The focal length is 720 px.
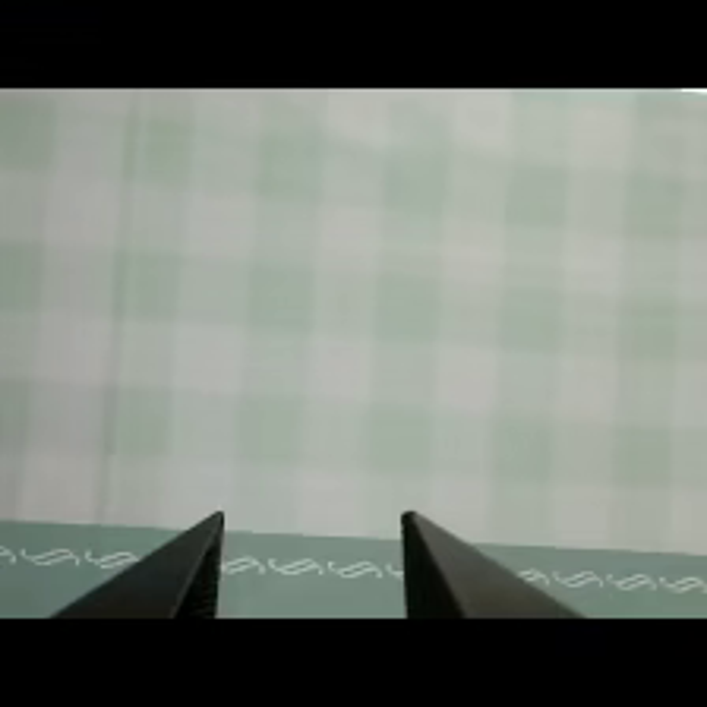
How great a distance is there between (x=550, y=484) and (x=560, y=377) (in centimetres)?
6.9

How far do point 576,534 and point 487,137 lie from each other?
0.259 meters

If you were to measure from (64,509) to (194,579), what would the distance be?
0.290m

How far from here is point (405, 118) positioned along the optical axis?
1.501 feet

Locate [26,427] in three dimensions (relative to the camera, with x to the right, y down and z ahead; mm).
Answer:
(-163, 20, 422)

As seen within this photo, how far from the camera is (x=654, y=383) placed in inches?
18.54

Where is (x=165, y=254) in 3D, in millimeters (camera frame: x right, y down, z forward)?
(-85, -83, 435)

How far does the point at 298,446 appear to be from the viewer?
1.444 ft

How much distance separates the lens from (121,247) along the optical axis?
1.414ft

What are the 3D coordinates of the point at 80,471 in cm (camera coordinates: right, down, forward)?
(-13.3, 4.6, 42.4)

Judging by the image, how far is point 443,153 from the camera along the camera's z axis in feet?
1.502

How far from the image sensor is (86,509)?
1.387 ft

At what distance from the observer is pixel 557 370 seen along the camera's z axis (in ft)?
1.528

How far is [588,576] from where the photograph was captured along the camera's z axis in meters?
0.455

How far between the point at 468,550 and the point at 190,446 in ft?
0.945

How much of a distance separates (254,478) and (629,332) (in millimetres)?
260

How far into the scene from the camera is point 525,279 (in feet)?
1.530

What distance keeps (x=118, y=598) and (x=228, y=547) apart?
0.976ft
